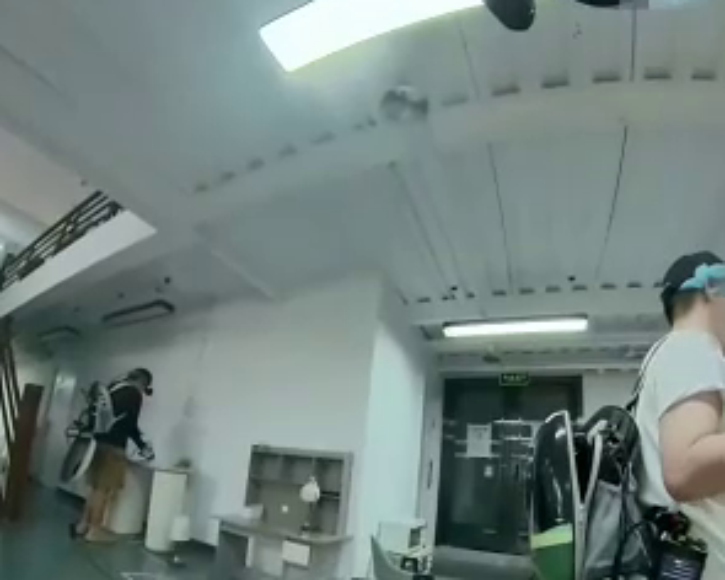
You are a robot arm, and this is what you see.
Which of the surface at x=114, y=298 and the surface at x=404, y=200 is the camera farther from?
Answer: The surface at x=114, y=298
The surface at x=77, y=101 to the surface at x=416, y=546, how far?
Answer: Approximately 4.15 metres
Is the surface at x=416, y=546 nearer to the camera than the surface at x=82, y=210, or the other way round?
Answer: The surface at x=416, y=546
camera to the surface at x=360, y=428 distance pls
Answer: Approximately 2.83 metres
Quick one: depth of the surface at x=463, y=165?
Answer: Approximately 2.45 metres
